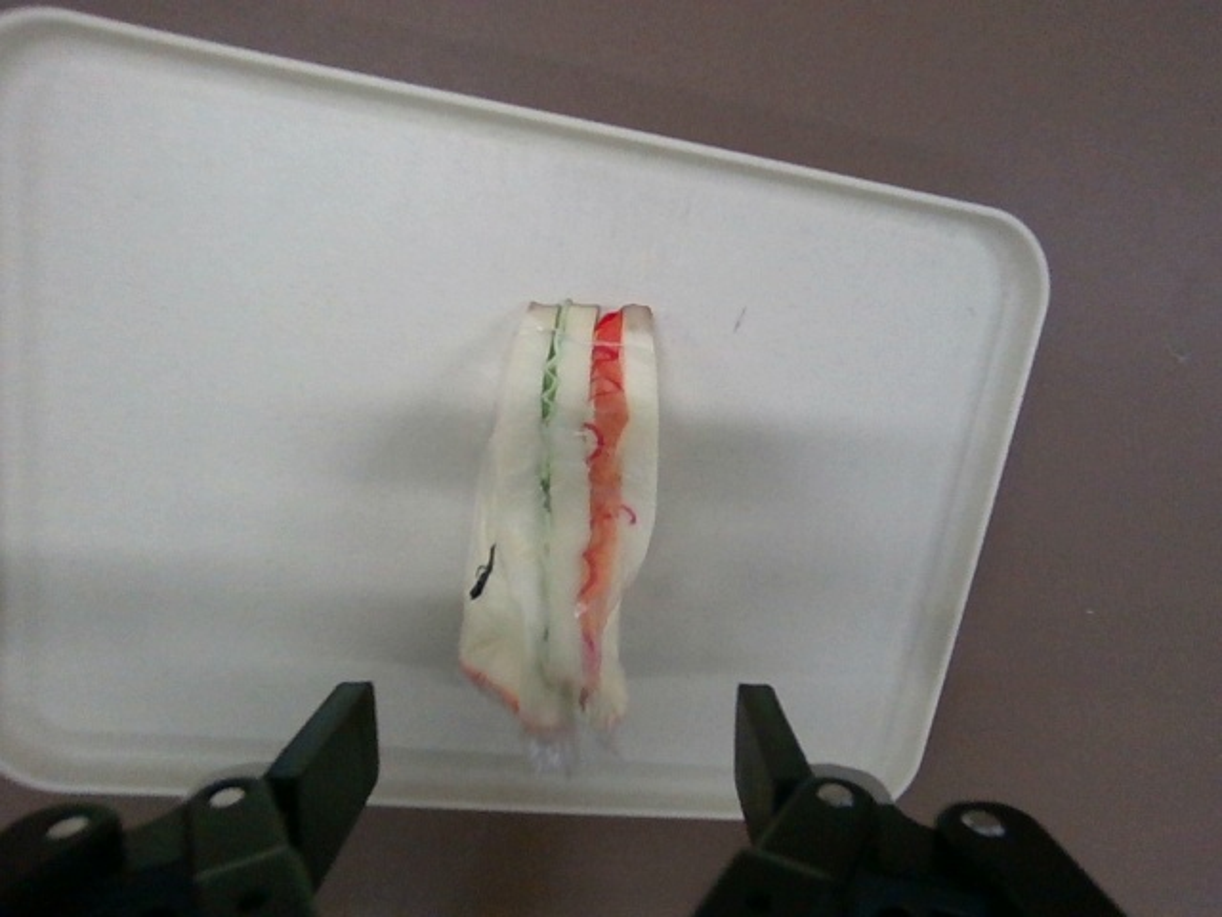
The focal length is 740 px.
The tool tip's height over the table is 125 millimeters.
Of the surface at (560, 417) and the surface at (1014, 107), the surface at (1014, 107) is lower.
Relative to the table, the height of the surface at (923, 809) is 0 millimeters.
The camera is 273 millimeters above the table.
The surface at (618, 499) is 50 millimeters above the table.
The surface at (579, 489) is 52 millimeters above the table.
